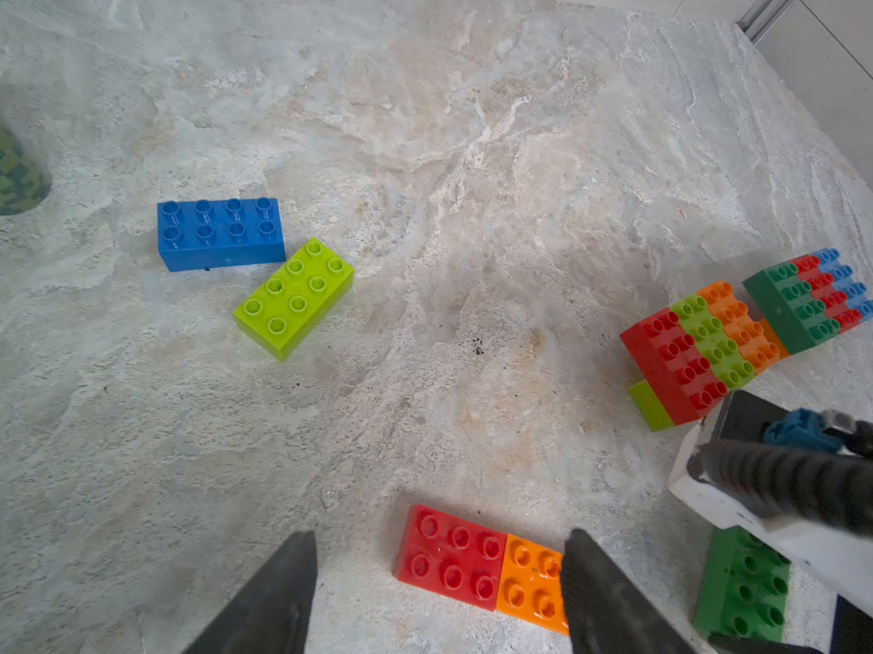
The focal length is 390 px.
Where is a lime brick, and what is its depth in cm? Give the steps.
Position in the image: (298, 295)
Opposite edges: (255, 340), (334, 253)
Size in pixels = sqrt((334 - 255)**2 + (340 - 253)**2) = 118 px
Real size ~ 6.2 cm
Depth = focal length * real size / size in pixels = 390 * 6.2 / 118 = 20.5 cm
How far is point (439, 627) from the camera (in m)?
0.183
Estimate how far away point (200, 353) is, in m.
0.206
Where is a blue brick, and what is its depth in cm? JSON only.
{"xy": [225, 231], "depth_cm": 21.8}
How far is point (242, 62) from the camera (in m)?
0.297
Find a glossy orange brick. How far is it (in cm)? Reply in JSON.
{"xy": [531, 599], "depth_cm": 18.6}
